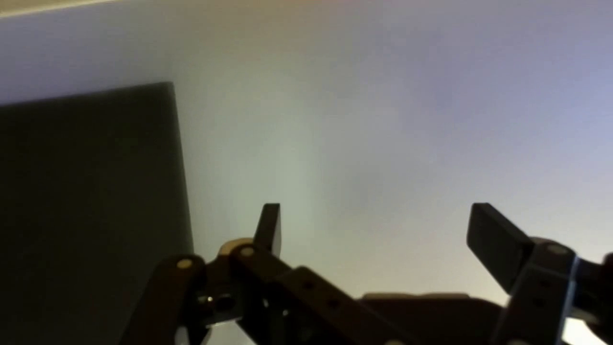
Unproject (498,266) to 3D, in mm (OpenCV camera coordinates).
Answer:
(73, 35, 136)

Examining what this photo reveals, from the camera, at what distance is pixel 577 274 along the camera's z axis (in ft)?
0.354

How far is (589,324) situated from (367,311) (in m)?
0.088

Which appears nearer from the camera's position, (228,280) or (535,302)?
(535,302)

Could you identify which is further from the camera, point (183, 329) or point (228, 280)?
point (228, 280)

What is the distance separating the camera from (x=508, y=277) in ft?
0.428

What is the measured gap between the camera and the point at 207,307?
0.369 ft

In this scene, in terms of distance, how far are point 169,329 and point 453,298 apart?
73mm

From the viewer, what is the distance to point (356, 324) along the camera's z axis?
7.5cm

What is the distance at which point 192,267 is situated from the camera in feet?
0.346

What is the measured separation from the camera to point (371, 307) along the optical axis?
3.58 inches

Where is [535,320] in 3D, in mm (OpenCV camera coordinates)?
(49, 32, 76)

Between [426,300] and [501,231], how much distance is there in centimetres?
5.9

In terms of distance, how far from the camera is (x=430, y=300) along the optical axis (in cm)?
9.4

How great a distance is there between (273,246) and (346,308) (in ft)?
0.170

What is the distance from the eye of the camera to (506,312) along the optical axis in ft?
0.259

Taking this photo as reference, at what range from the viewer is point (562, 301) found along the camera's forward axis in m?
0.085

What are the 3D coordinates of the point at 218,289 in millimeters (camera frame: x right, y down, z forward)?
(-29, 37, 112)

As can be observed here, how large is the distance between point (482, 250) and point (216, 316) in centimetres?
11.1

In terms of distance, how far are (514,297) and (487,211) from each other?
67 millimetres
